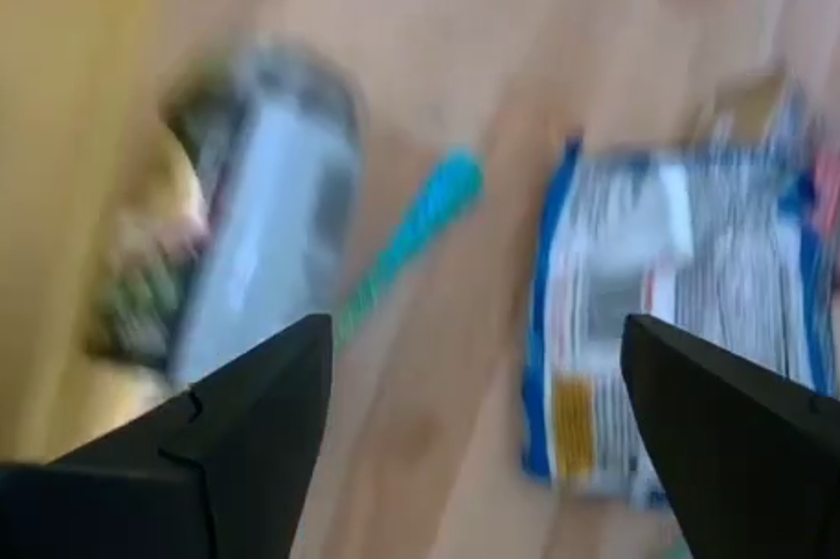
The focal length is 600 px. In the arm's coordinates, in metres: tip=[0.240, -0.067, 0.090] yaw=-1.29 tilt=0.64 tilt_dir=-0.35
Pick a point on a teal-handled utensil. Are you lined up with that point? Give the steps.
Teal-handled utensil: at (449, 193)
Where the gripper would land, going straight down: (337, 333)
Gap right in the picture ≈ 0.043 m
Gap up in the picture ≈ 0.052 m
Picture right, in the arm's axes = (cos(yaw), sin(yaw)) = (cos(-1.29), sin(-1.29)) = (0.277, -0.961)
Picture up, in the arm's axes = (-sin(yaw), cos(yaw)) = (0.961, 0.277)
Move = gap right × picture right + gap up × picture up = 0.043 × (0.277, -0.961) + 0.052 × (0.961, 0.277) = (0.062, -0.027) m
Goal = tip + move = (0.240, -0.067) + (0.062, -0.027) = (0.302, -0.094) m
Length of the move = √(0.062² + (-0.027)²) = 0.068 m
Lined up (within 0.02 m)? 0.068 ≥ 0.02, so no
